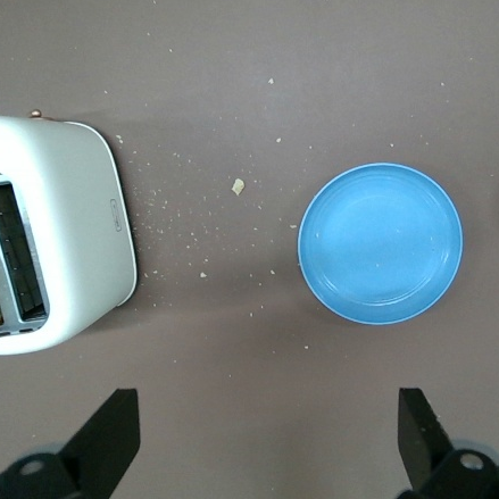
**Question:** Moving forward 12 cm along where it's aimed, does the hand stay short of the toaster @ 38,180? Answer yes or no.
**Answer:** Yes.

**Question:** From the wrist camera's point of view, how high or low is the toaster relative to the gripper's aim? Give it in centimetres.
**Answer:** Up by 8.7 cm.

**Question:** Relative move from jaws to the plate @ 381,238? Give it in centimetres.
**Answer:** Right by 11.3 cm / up by 2.0 cm / forward by 38.6 cm.

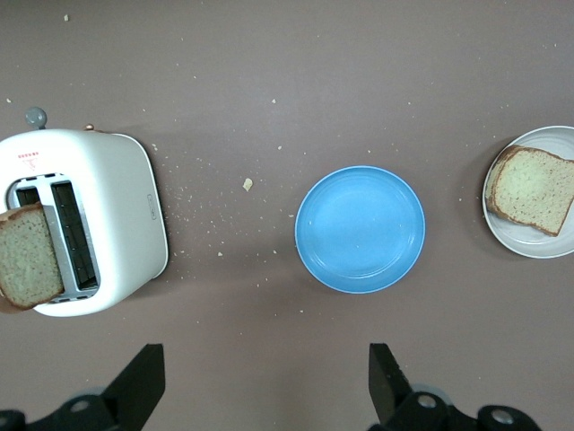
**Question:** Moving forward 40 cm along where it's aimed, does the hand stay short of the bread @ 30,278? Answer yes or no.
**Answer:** No.

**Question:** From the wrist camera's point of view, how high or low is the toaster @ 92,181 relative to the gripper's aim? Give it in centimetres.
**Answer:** Up by 8.4 cm.

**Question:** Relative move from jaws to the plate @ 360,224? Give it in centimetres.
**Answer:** Right by 12.0 cm / up by 2.1 cm / forward by 38.5 cm.

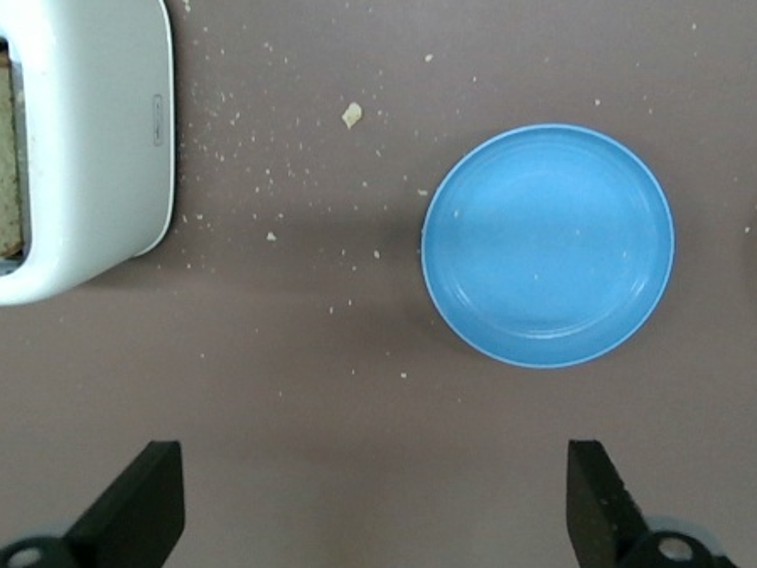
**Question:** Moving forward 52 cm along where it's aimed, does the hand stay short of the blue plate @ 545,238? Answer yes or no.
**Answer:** No.

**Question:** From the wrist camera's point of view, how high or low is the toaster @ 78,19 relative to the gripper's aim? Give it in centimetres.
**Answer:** Up by 15.3 cm.

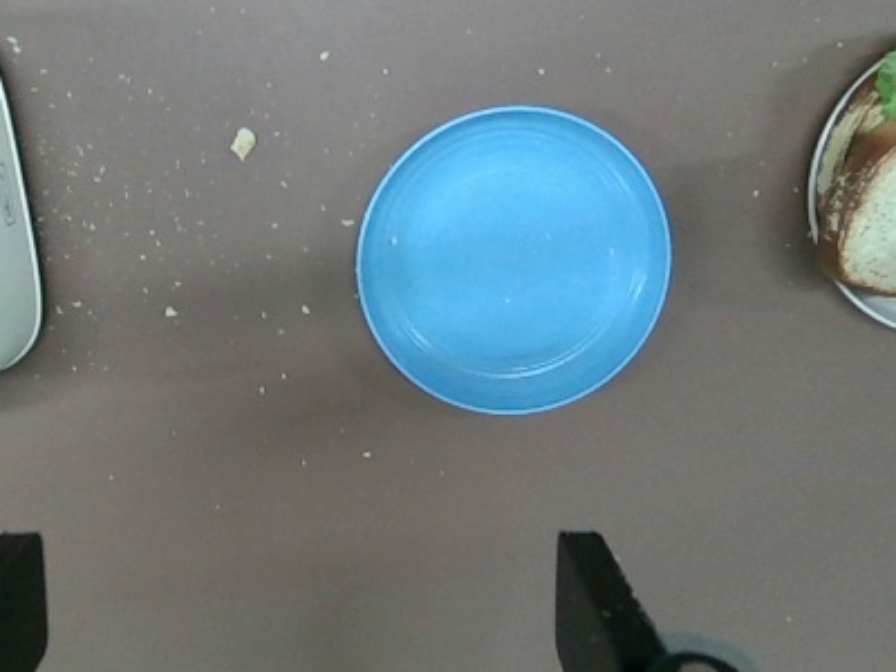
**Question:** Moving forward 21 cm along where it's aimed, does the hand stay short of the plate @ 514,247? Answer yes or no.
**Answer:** Yes.

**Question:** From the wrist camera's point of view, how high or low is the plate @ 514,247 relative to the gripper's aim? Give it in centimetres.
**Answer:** Up by 1.1 cm.

